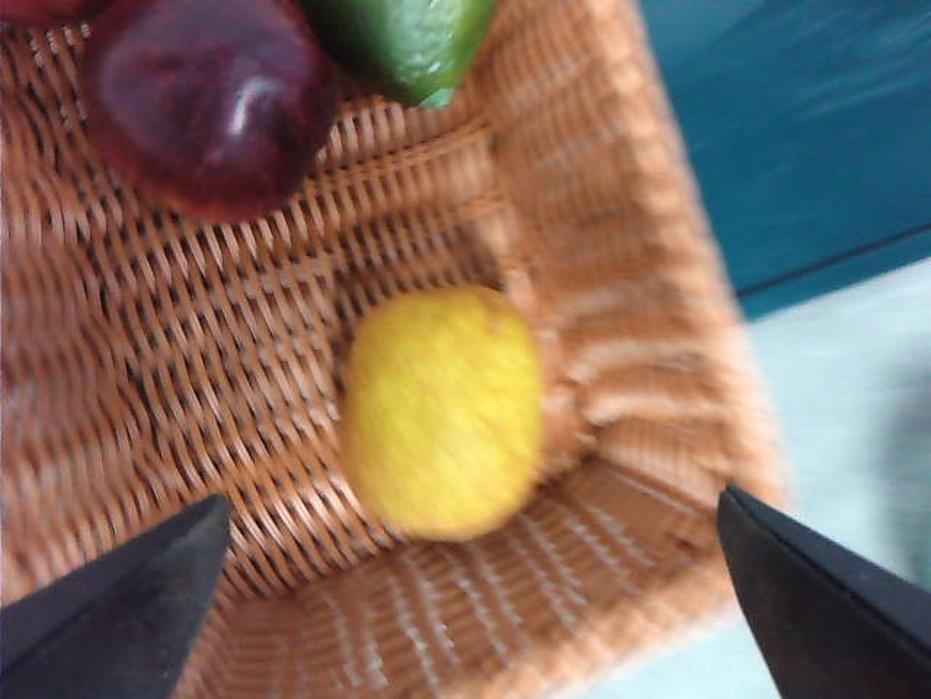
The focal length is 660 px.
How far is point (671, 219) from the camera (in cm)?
16.7
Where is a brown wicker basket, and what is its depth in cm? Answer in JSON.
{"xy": [176, 345], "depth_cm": 20.0}
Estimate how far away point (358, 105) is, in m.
0.21
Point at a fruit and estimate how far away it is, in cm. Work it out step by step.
Location: (441, 407)
Endpoints: (437, 537), (444, 290)
Apparent size = sqrt((444 - 437)^2 + (537 - 290)^2) = 247 px
Physical size ≈ 6.4 cm
Depth = focal length * physical size / apparent size = 660 * 6.4 / 247 = 17.1 cm
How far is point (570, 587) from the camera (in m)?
0.18
